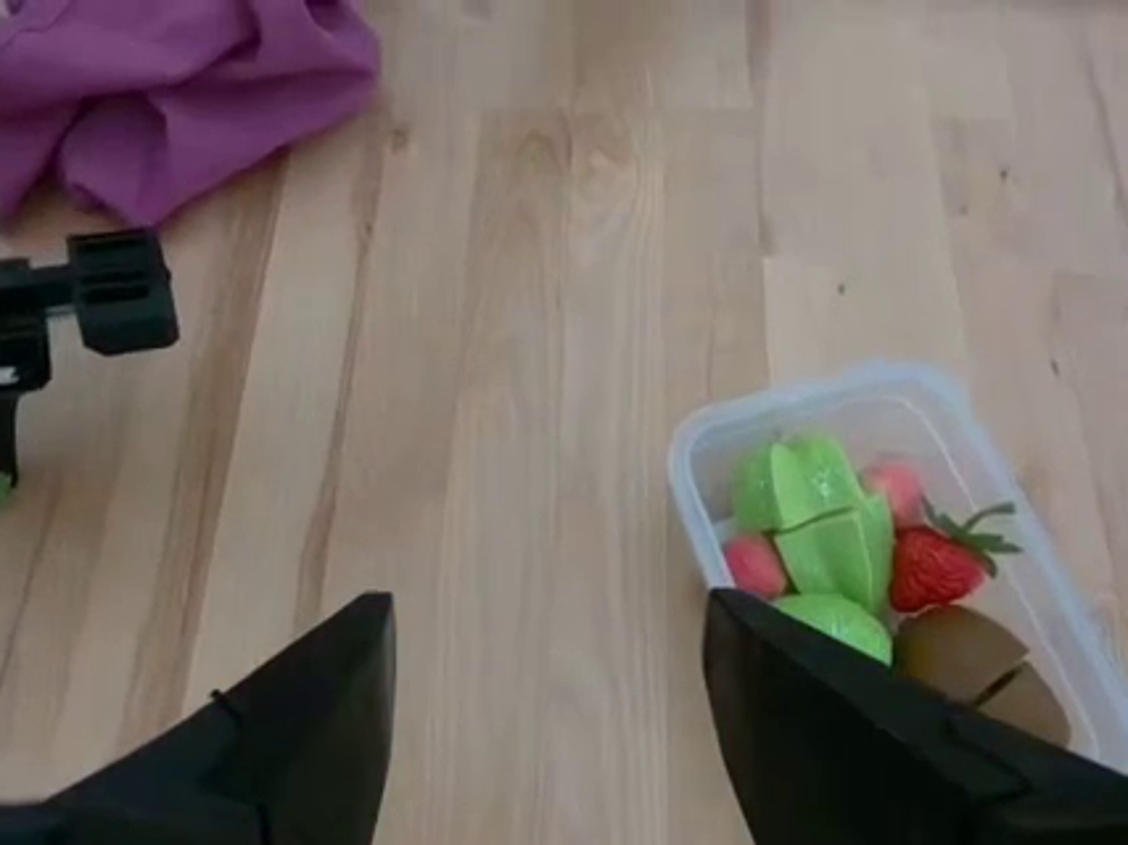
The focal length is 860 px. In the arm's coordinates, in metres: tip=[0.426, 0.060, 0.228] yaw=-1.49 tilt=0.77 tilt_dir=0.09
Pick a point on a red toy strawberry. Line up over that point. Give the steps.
Red toy strawberry: pixel (941, 558)
Spot straight below the gripper: (498, 778)
Error right in the image ~ 0.166 m
Error up in the image ~ 0.076 m
Image right, in the arm's axes = (cos(yaw), sin(yaw)) = (cos(-1.49), sin(-1.49)) = (0.081, -0.997)
Image up, in the arm's axes = (-sin(yaw), cos(yaw)) = (0.997, 0.081)
Move = error right * image right + error up * image up = 0.166 * (0.081, -0.997) + 0.076 * (0.997, 0.081) = (0.089, -0.159) m
Goal = tip + move = (0.426, 0.060) + (0.089, -0.159) = (0.515, -0.099) m
Length of the move = sqrt(0.089**2 + (-0.159)**2) = 0.182 m
Already lined up (within 0.02 m)? 0.182 >= 0.02, so no
